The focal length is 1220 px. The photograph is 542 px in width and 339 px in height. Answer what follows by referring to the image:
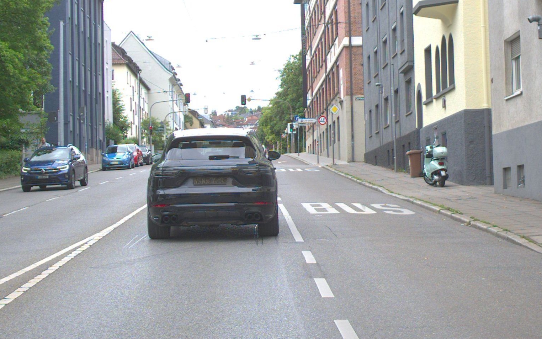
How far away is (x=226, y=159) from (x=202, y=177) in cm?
42

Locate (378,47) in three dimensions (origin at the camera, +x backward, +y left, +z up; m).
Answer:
(-60.49, -5.36, 6.04)

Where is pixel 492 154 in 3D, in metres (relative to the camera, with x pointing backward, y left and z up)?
(-33.77, -6.14, 0.40)

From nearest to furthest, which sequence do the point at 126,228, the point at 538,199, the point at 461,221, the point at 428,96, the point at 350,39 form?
1. the point at 126,228
2. the point at 461,221
3. the point at 538,199
4. the point at 428,96
5. the point at 350,39

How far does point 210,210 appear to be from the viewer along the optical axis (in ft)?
56.7

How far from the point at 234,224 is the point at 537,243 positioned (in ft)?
14.3

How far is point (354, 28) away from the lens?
76.3 m

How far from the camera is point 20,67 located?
166ft

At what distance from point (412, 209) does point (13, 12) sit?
32039 mm

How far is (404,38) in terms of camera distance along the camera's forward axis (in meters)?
50.4

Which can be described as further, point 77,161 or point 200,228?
point 77,161

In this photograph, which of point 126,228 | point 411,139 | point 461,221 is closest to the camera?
point 126,228

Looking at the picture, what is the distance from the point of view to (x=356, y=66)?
7400cm

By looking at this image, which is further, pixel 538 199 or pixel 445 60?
pixel 445 60

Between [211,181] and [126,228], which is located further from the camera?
[126,228]

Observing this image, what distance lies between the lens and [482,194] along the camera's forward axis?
29.6m

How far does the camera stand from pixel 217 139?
1765 cm

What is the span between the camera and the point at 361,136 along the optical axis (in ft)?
242

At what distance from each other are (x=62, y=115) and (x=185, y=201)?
1707 inches

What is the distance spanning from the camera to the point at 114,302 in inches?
472

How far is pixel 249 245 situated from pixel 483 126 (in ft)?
57.2

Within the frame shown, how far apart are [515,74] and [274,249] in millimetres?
12901

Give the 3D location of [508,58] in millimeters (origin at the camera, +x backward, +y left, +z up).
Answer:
(-28849, -5618, 2616)
